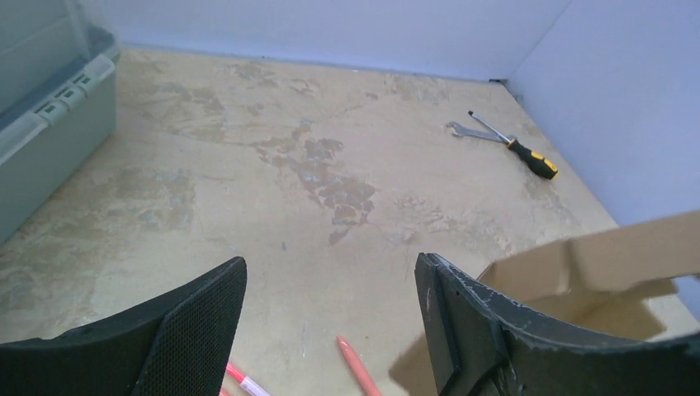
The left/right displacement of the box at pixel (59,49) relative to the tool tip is 8.4 inches left.
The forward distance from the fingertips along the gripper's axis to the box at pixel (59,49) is 7.0 inches.
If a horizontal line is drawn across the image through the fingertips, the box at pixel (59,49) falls above it.
